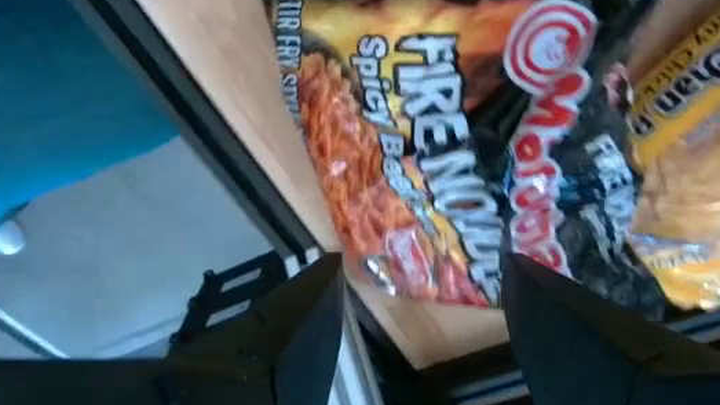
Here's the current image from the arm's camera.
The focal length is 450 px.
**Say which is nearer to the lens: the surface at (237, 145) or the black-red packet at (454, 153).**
The black-red packet at (454, 153) is in front.

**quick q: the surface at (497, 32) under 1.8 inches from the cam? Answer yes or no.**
No.

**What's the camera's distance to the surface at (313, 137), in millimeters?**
Maybe 145 millimeters.

